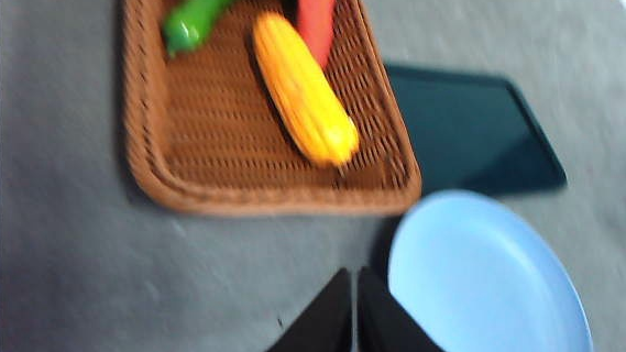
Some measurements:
In the photo, the corn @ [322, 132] is found to the left of the gripper.
Relative to the jaws, the side-to-side position of the green pepper is 12.2 cm left.
The brown woven wicker basket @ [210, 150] is positioned to the gripper's left.
In this image, the depth of the green pepper is roughly 36.4 cm.
According to the wrist camera, the green pepper sits relative to the claw's center line at 3.6 cm up.
The approach depth from the fingertips to the brown woven wicker basket is about 22.9 cm.
The distance from the camera to the corn is 36.0 cm.
